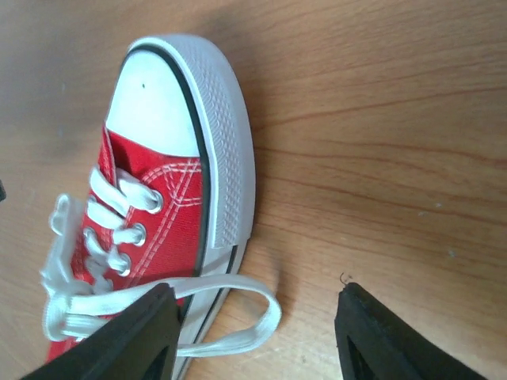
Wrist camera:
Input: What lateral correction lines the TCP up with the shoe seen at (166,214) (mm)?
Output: left 38 millimeters
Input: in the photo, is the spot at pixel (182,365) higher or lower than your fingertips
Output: lower
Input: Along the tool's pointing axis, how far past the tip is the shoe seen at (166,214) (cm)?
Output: around 4.0 centimeters
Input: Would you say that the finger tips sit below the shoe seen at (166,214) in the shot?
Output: yes
